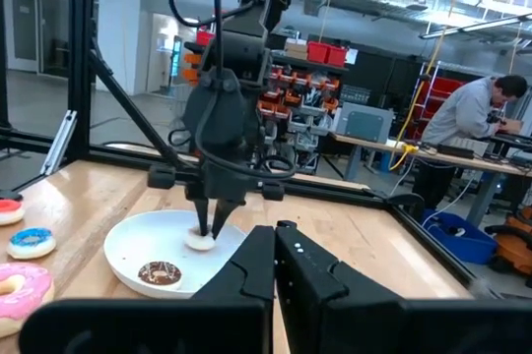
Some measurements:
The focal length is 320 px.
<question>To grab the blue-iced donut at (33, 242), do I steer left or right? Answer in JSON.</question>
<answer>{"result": "left"}</answer>
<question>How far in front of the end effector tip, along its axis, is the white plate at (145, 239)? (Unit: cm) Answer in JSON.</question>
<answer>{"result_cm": 28.6}</answer>
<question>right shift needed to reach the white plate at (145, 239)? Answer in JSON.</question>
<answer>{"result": false}</answer>
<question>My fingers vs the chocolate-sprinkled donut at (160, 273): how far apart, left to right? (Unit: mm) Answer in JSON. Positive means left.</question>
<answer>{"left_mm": 104}</answer>
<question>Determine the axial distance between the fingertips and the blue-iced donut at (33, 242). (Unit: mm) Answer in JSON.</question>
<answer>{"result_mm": 227}</answer>
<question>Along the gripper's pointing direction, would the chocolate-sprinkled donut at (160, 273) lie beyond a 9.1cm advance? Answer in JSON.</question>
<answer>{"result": true}</answer>
